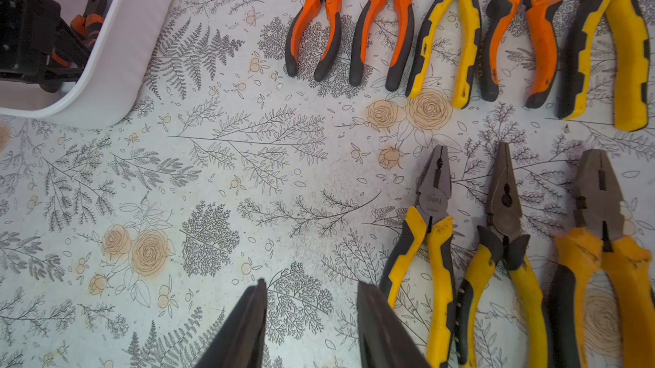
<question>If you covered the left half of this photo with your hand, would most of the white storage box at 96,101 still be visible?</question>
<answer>No.</answer>
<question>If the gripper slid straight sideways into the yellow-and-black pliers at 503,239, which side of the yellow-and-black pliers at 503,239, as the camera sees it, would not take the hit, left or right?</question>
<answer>Right.</answer>
